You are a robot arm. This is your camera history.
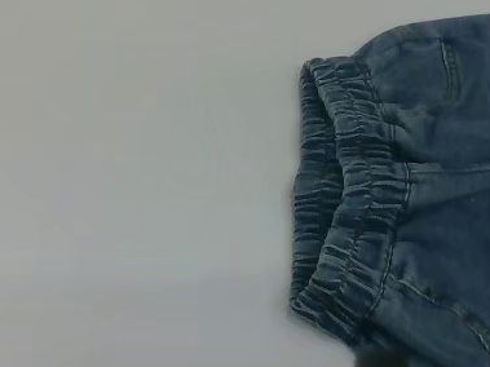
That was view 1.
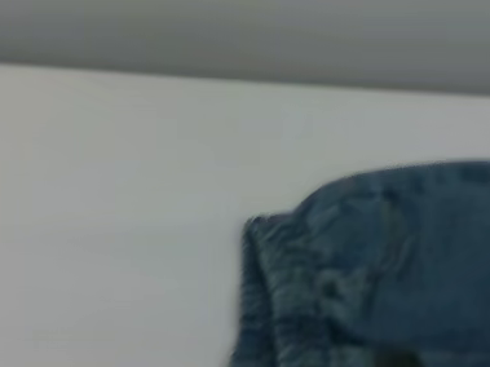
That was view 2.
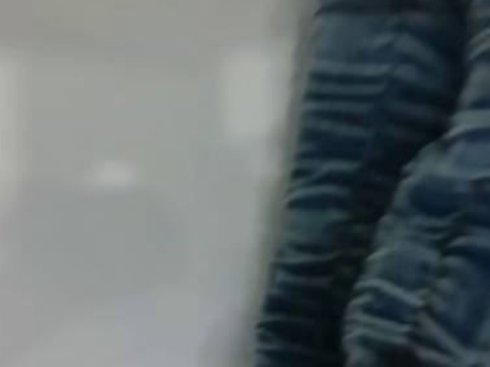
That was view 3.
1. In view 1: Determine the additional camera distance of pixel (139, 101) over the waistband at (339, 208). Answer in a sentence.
Along the optical axis, pixel (139, 101) is offset behind the waistband at (339, 208) by 3.1 inches.
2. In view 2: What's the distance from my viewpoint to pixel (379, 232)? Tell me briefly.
Judging by eye, pixel (379, 232) is 23.7 inches from the camera.
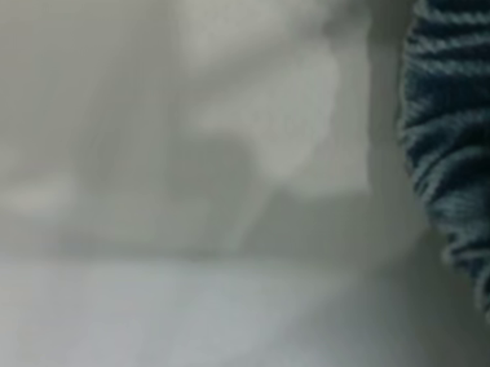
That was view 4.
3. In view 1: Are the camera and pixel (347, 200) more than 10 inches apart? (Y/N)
Y
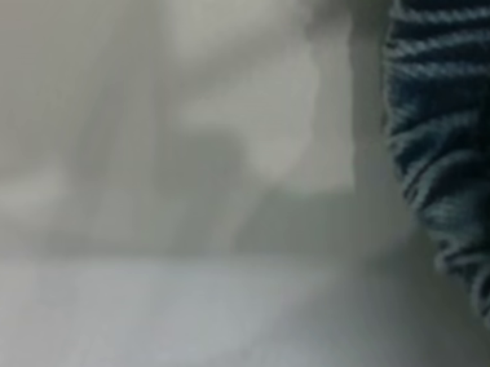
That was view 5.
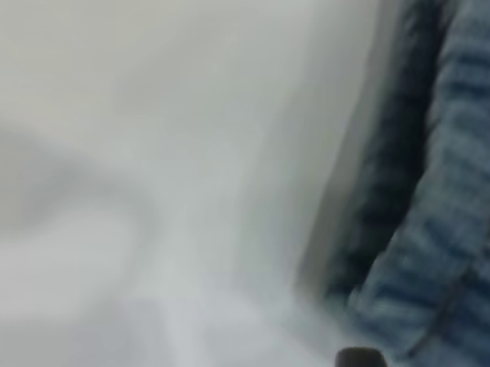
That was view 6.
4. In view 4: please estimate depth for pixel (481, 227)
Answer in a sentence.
From where the picture was taken, pixel (481, 227) is about 5.1 inches away.
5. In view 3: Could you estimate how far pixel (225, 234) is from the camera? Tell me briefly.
The z-distance from the camera to pixel (225, 234) is 9.0 inches.
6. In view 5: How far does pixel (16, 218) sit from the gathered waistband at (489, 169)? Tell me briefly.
Straight-line distance, the gathered waistband at (489, 169) to pixel (16, 218): 3.3 inches.
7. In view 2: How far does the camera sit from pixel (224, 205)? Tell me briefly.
The scene depth at pixel (224, 205) is 24.1 inches.
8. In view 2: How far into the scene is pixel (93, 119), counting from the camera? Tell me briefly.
In camera coordinates, pixel (93, 119) has a depth of 25.8 inches.
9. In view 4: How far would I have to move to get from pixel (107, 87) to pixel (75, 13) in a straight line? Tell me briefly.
The distance from pixel (107, 87) to pixel (75, 13) is 0.5 inches.
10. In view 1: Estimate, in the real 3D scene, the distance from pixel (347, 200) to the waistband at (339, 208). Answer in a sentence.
As the crow flies, pixel (347, 200) to the waistband at (339, 208) is 0.3 inches.
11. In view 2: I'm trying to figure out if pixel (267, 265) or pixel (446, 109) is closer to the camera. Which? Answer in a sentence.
Between pixel (267, 265) and pixel (446, 109), the one more in the foreground is pixel (267, 265).
